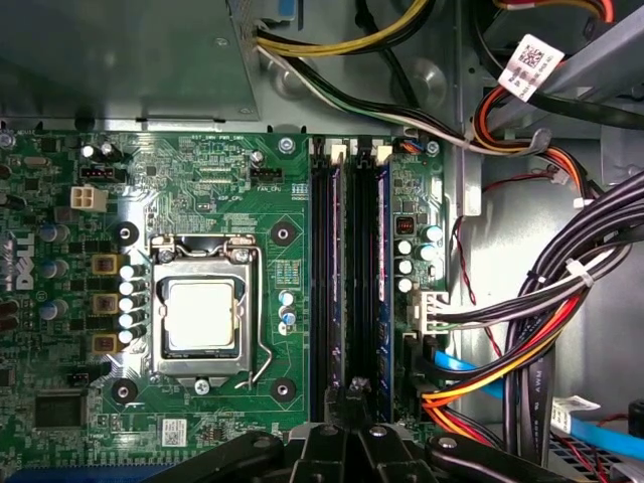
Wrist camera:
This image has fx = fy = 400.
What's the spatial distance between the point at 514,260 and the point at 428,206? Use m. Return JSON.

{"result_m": 0.063}

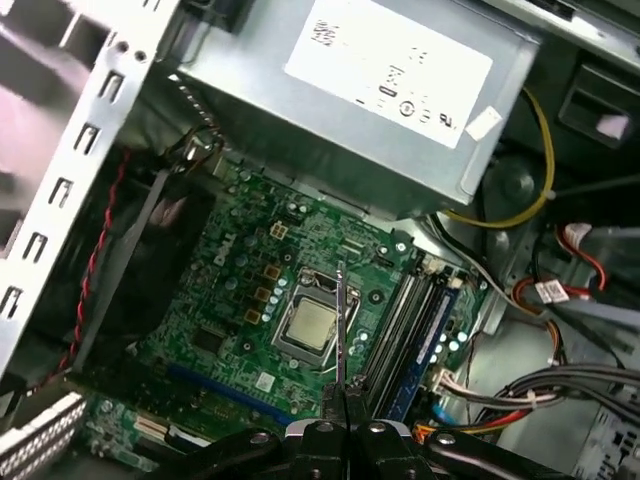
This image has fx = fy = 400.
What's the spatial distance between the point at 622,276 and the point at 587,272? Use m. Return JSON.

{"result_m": 0.025}

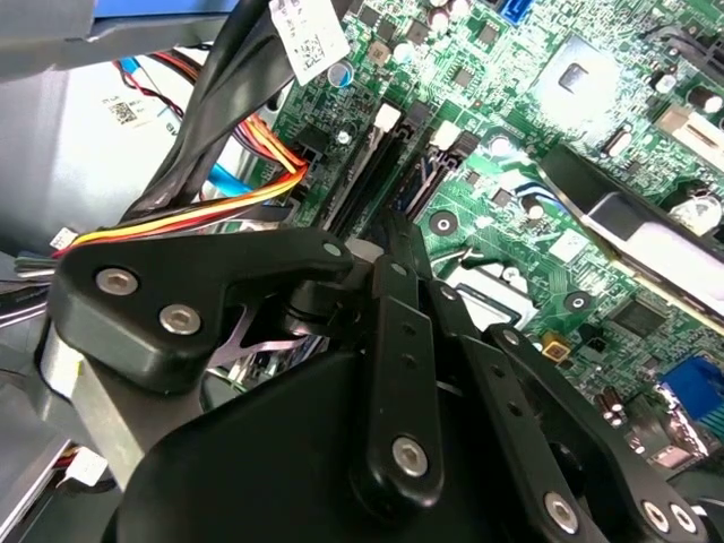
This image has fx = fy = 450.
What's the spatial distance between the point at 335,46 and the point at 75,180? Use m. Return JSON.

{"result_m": 0.180}

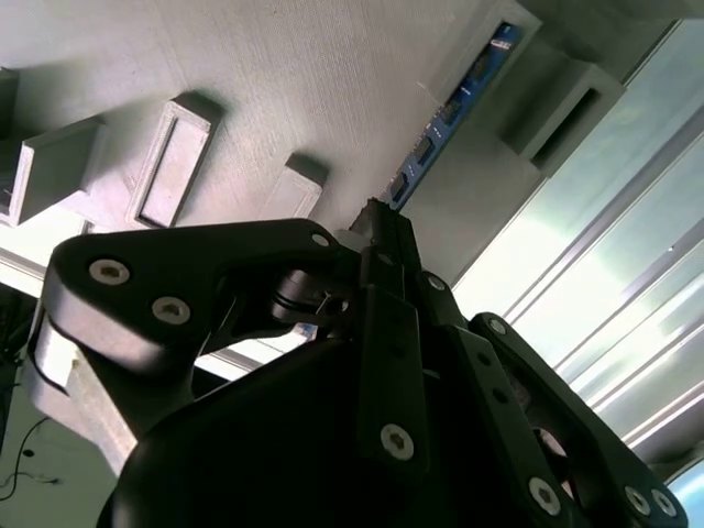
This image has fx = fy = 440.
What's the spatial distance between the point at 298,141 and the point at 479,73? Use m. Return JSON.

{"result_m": 0.072}

